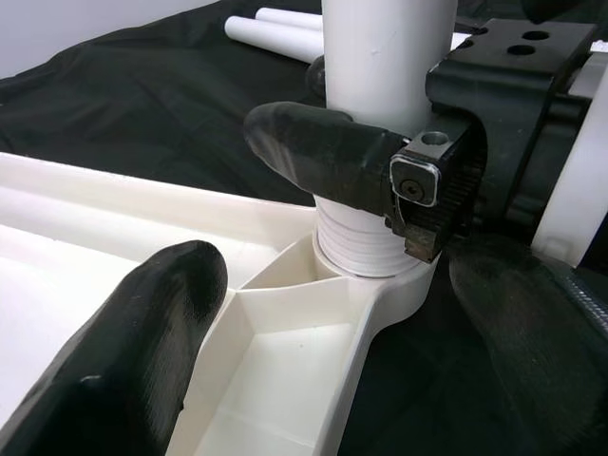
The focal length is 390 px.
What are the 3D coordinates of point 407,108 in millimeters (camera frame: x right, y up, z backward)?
(29, 33, -108)

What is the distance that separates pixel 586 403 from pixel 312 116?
0.288ft

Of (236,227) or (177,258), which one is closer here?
(177,258)

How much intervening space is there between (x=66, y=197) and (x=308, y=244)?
18.0cm

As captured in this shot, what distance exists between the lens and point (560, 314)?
0.063m

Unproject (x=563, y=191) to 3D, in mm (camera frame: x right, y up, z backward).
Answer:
(54, 7, -80)

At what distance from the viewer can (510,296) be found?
75mm

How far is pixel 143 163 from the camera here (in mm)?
311

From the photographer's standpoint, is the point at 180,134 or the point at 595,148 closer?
the point at 595,148

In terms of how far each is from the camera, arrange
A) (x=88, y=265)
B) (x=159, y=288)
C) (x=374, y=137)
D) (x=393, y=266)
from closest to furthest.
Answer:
1. (x=159, y=288)
2. (x=374, y=137)
3. (x=393, y=266)
4. (x=88, y=265)

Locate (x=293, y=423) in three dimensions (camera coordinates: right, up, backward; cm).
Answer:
(-0.4, -7.8, -15.3)

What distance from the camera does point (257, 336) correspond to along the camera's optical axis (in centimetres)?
18.0

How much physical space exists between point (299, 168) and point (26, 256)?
0.204 m

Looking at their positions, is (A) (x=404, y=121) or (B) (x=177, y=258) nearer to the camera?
(B) (x=177, y=258)

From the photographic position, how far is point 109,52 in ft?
1.463

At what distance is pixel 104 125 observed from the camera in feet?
1.192

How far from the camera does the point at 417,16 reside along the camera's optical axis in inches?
3.69

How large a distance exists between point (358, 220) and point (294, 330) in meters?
0.070

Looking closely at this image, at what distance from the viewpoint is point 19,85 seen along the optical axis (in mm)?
418

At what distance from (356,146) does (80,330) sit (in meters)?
0.071

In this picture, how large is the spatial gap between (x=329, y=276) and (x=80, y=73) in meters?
0.412

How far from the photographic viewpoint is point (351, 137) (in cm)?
10.0

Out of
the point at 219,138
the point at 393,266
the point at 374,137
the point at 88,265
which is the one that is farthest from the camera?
the point at 219,138
